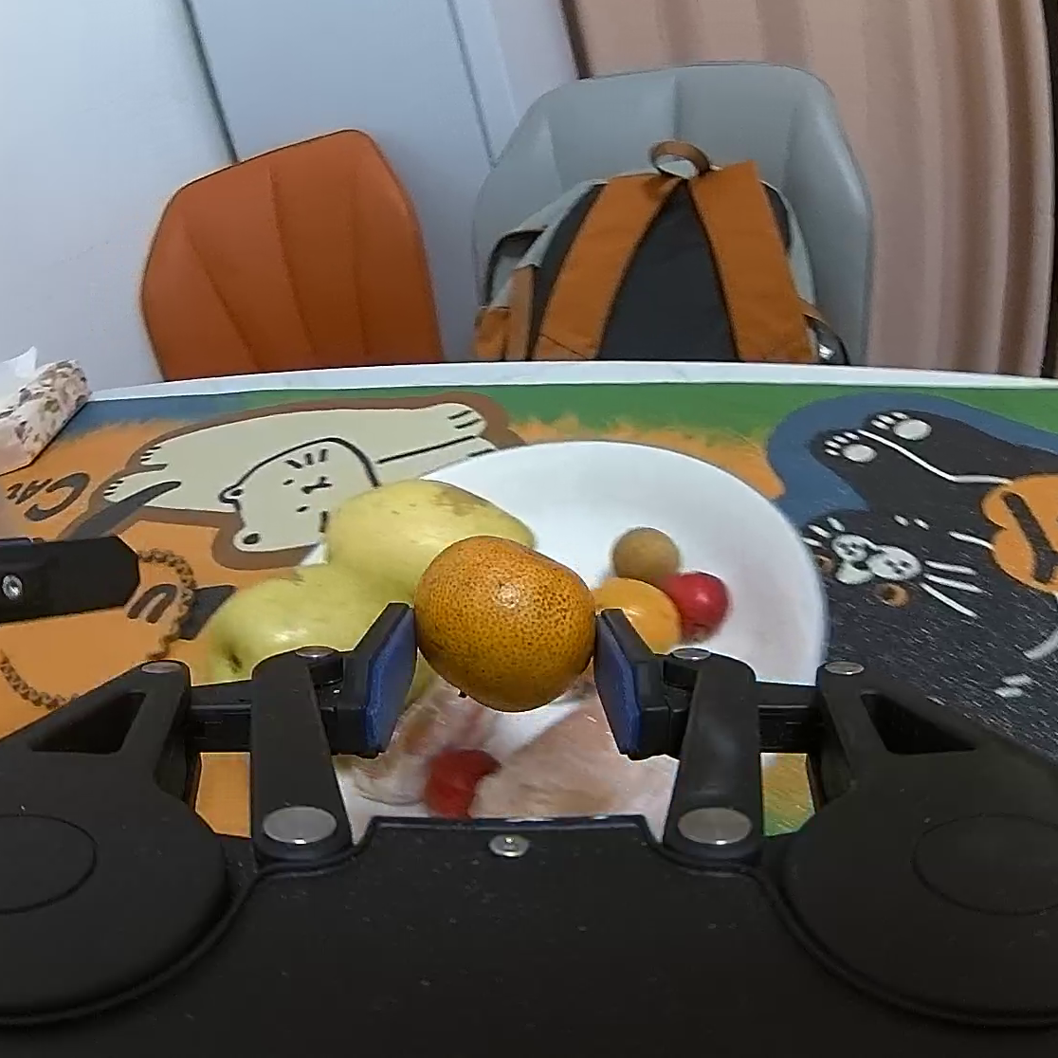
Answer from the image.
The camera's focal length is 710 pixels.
Q: In the robot's view, is the orange @ (x=501, y=614) narrower than 0.9 inches?
A: no
Q: quick depth q: does the orange @ (x=501, y=614) need to go farther from the cam or closer to the cam to get to the plastic-wrapped packet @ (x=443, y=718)?
A: farther
Q: From the camera's view, to reach the small red fruit @ (x=702, y=597), which way must the plastic-wrapped packet travel horizontally?
A: right
Q: In the camera view, which way is the small red fruit @ (x=702, y=597) from the orange @ (x=501, y=614): left or right?
A: right
Q: to bring the orange @ (x=501, y=614) to the small red fruit @ (x=702, y=597), closer to camera or farther from camera?
A: farther
